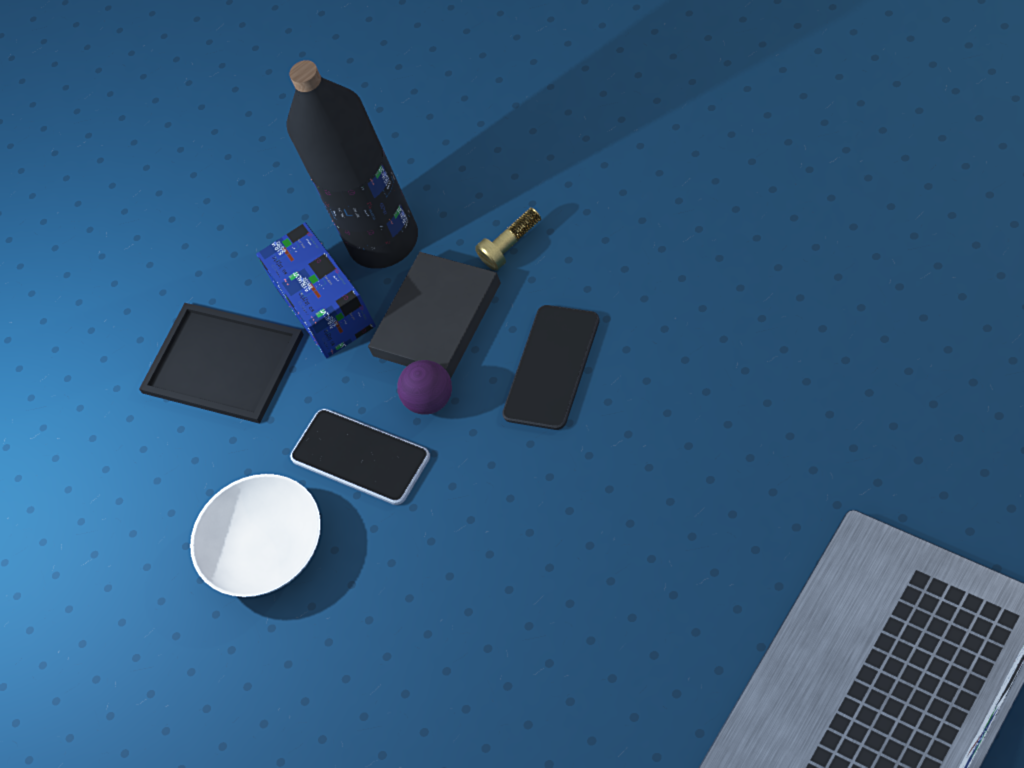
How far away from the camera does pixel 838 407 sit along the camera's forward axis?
6.918 ft

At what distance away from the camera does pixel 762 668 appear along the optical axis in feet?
6.442

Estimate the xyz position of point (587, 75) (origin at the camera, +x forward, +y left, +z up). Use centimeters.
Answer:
(242.0, -9.2, 37.7)

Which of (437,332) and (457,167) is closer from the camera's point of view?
(437,332)

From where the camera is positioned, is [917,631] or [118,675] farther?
[118,675]

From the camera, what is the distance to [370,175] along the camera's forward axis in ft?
7.237

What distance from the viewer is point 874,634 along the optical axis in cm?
195.6

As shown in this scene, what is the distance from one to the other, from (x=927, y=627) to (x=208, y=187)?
1.057 metres

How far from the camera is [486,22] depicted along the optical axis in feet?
8.203

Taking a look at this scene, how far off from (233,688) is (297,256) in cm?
50.9

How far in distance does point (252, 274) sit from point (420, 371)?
12.32 inches

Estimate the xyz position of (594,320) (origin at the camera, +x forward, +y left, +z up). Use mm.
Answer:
(2224, -93, 71)

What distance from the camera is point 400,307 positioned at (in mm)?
2273

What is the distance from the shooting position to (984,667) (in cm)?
191.3

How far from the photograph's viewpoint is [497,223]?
7.657 ft

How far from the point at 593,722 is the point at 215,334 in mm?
684

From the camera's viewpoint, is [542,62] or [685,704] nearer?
[685,704]

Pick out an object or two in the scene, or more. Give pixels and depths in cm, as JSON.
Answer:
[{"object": "bolt", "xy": [506, 240], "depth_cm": 228.4}]
